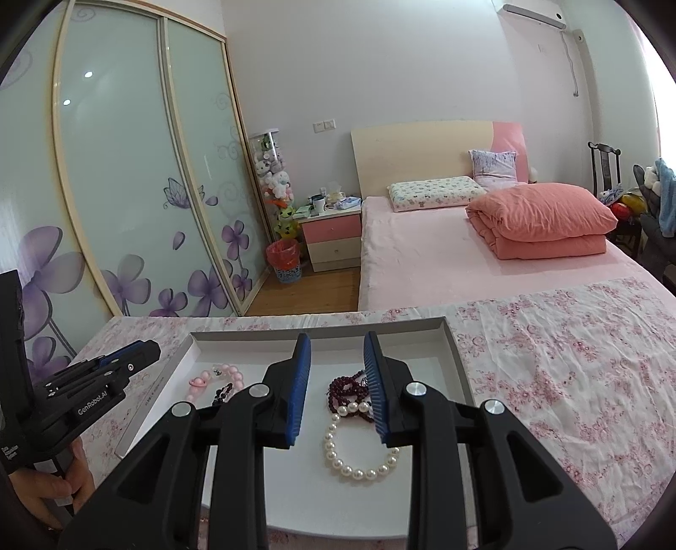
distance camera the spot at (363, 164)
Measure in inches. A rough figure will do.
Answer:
The depth is 76 inches.
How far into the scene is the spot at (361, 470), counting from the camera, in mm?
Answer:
I'd estimate 161 millimetres.
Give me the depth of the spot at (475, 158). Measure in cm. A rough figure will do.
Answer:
It's about 167 centimetres away.
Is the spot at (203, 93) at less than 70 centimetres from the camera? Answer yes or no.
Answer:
No.
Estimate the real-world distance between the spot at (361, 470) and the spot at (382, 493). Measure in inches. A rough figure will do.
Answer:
That's roughly 1 inch.
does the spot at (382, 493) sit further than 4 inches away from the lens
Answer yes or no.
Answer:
Yes.
